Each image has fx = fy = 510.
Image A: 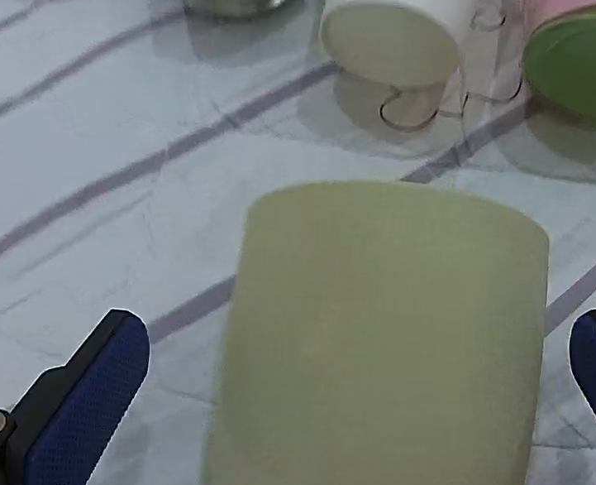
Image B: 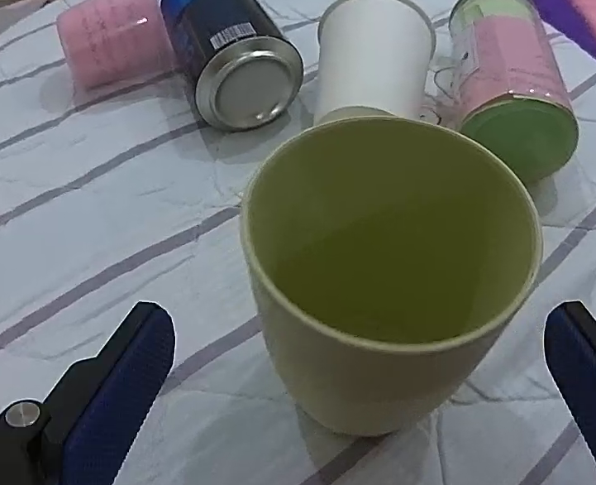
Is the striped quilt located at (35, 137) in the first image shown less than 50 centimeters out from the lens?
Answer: yes
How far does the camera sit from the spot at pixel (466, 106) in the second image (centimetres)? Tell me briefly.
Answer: Approximately 24.7 centimeters.
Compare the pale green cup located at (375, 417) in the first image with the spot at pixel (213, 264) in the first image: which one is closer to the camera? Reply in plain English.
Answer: Should be the pale green cup located at (375, 417) in the first image.
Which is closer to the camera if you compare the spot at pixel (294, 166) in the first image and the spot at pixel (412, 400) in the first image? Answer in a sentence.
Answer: The nearer one is the spot at pixel (412, 400) in the first image.
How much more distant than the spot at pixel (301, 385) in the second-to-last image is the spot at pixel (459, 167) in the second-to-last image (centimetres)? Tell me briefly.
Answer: 8.1 centimeters.
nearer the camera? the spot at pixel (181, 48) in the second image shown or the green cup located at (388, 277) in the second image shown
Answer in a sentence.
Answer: The nearer one is the green cup located at (388, 277) in the second image shown.
